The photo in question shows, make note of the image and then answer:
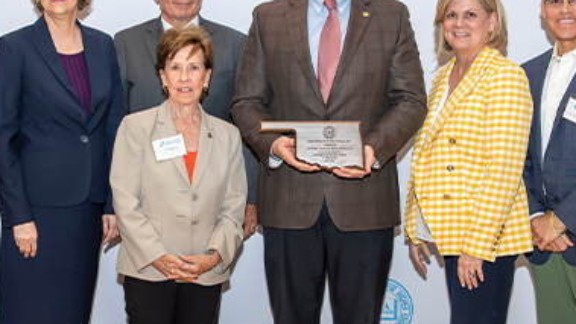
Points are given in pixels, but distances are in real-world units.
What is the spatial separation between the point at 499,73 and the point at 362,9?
600 mm

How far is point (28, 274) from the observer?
292 centimetres

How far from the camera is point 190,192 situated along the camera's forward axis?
2858mm

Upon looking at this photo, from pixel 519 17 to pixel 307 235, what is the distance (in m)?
1.80

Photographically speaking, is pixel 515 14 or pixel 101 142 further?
pixel 515 14

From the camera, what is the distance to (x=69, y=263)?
9.73 feet

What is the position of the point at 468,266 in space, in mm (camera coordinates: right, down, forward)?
(667, 391, 2860)

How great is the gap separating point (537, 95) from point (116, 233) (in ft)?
5.98

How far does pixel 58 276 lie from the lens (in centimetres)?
294

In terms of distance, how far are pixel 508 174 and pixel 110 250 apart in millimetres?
2127

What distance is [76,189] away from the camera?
2950 millimetres

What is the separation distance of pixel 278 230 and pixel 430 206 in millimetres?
599

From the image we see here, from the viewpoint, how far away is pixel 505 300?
296 centimetres

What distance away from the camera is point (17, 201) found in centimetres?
287

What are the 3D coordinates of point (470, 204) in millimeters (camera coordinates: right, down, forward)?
(664, 158, 2839)

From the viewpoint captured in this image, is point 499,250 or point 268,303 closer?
point 499,250

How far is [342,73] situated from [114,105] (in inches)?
38.3

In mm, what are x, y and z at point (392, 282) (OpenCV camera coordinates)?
(552, 638, 4057)

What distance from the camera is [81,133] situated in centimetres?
299

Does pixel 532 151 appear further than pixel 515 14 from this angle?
No

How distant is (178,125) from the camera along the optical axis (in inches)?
116
